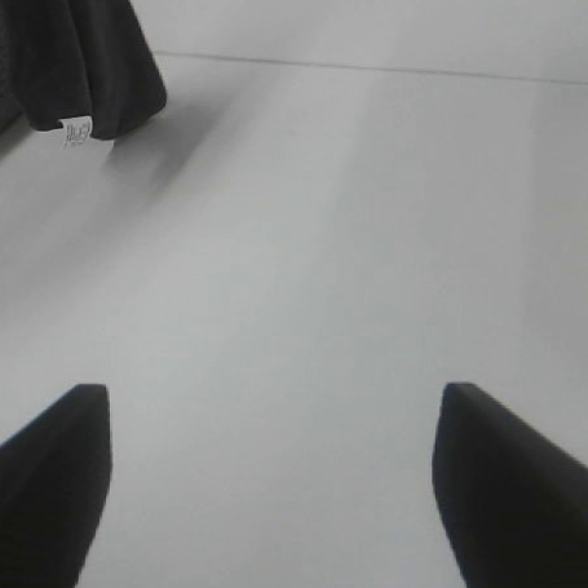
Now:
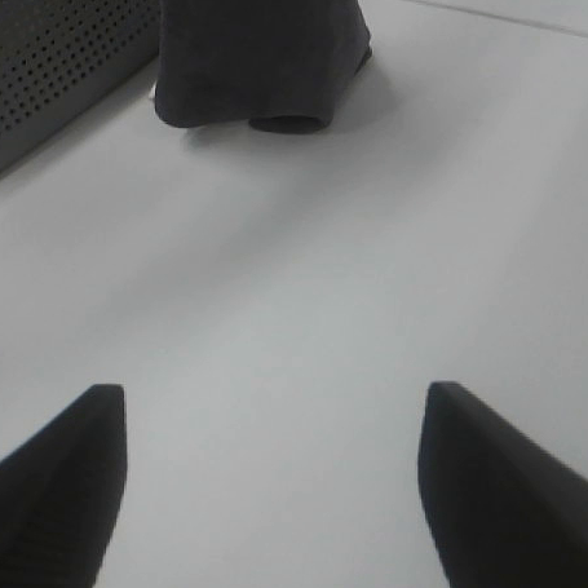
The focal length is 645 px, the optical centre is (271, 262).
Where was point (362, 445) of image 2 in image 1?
[271, 372]
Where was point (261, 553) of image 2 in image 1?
[210, 463]
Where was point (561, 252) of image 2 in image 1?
[384, 220]
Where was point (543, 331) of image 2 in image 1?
[382, 271]
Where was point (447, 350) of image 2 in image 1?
[320, 297]
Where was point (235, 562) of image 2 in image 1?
[191, 474]
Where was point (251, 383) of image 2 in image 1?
[177, 351]
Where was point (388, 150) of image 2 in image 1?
[250, 175]
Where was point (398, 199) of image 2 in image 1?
[265, 206]
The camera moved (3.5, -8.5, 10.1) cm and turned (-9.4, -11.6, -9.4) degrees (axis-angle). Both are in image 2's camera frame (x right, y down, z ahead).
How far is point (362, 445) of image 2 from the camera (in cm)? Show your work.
In image 1: (271, 372)
Lens distortion: small
Corrected for the turn = (271, 372) rotated by (9.4, 11.6, 9.4) degrees = (393, 276)
Disparity in y = 276 - 445 = -169 px
Pixels from centre = 276 - 262 = 14 px
Depth = (focal length * move down - pixels from centre * move ahead) / disparity = (645 * (-8.5) - 14 * 10.1) / (-169) = (-5482.5 - 141.4) / (-169) = -5623.9 / (-169) = 33.3 cm
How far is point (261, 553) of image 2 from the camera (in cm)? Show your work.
In image 1: (210, 463)
Lens distortion: small
Corrected for the turn = (210, 463) rotated by (9.4, 11.6, 9.4) degrees = (318, 350)
Disparity in y = 350 - 553 = -203 px
Pixels from centre = 350 - 262 = 88 px
Depth = (focal length * move down - pixels from centre * move ahead) / disparity = (645 * (-8.5) - 88 * 10.1) / (-203) = (-5482.5 - 888.8) / (-203) = -6371.3 / (-203) = 31.4 cm
